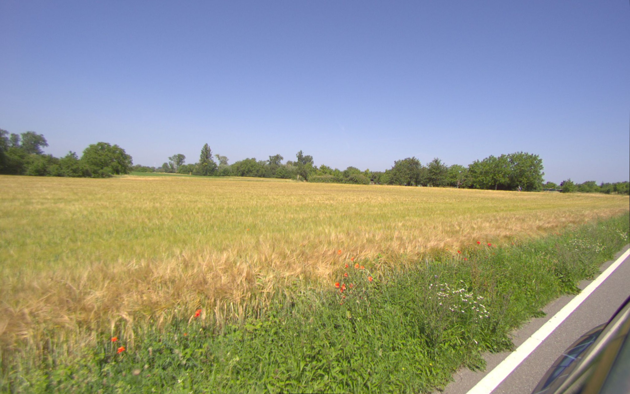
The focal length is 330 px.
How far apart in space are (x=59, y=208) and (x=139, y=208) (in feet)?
8.67

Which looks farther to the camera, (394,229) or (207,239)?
(394,229)

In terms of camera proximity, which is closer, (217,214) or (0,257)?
(0,257)

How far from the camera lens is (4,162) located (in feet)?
262

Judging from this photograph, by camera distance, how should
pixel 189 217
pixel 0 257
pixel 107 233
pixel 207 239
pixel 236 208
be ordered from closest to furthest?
1. pixel 0 257
2. pixel 207 239
3. pixel 107 233
4. pixel 189 217
5. pixel 236 208

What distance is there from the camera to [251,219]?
1166 cm

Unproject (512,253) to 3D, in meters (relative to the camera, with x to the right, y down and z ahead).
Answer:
(4.29, 1.23, 6.92)

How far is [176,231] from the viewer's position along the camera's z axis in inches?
361

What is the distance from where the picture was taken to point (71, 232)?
26.3ft

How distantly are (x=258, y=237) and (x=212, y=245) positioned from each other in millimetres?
1360

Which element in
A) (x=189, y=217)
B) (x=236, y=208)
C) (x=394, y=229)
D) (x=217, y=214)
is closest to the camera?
(x=394, y=229)

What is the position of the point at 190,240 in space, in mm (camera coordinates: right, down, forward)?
(-2695, 1021, 7294)

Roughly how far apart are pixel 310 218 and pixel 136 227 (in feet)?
19.1

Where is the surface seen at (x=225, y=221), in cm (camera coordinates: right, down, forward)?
(-284, 89, 1084)

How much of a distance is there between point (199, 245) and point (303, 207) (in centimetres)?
1066

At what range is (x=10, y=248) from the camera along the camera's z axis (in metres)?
6.55

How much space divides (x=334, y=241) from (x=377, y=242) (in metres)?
0.91

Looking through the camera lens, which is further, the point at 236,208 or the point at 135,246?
the point at 236,208

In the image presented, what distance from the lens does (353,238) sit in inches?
297

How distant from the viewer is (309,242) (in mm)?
7015

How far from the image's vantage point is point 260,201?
18.8m

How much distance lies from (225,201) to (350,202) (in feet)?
25.7

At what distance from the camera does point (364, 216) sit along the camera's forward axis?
1426 cm
